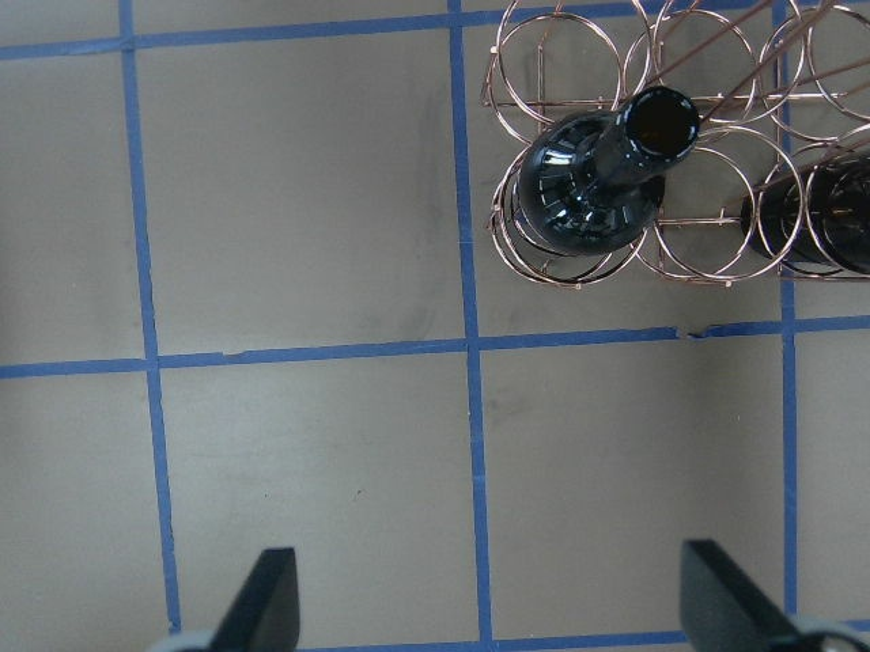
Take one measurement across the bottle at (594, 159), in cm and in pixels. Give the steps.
Real size ≈ 6.5 cm
Endpoints: (544, 132), (662, 197)
Apparent size = √((662 - 544)² + (197 - 132)²) = 135 px
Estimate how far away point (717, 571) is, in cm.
12.8
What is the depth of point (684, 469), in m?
0.479
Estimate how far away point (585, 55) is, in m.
0.459
